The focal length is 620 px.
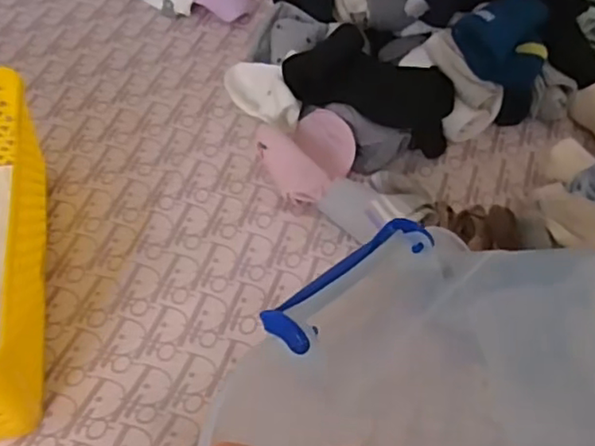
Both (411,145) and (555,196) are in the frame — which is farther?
(411,145)

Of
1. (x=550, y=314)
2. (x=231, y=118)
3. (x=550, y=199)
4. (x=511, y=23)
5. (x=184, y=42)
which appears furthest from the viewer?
(x=184, y=42)

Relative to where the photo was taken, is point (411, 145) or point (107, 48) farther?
point (107, 48)

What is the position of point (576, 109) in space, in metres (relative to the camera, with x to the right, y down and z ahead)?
(0.283, -0.115, 0.633)

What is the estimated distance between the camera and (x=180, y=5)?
2.313 ft

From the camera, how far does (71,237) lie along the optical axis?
54.4 centimetres

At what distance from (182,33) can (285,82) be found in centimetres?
18.1

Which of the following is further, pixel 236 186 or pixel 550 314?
pixel 236 186

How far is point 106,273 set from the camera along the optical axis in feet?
1.718

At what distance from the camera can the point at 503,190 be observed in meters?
0.599

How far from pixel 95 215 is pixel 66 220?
2.7 centimetres

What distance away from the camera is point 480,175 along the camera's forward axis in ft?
1.994

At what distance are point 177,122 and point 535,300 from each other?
37.4 centimetres

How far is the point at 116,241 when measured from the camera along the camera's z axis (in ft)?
1.780

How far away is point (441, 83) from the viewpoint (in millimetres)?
589

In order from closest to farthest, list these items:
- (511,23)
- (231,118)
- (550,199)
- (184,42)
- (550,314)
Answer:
(550,314)
(550,199)
(511,23)
(231,118)
(184,42)

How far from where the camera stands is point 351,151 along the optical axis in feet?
1.924

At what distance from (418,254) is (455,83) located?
318mm

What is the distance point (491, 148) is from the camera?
628 mm

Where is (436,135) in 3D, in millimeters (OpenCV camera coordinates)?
(135, -85, 607)

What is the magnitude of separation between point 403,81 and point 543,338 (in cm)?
26.8

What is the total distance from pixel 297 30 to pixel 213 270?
0.274m

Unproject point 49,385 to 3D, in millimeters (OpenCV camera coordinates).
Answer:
(-188, 123, 465)
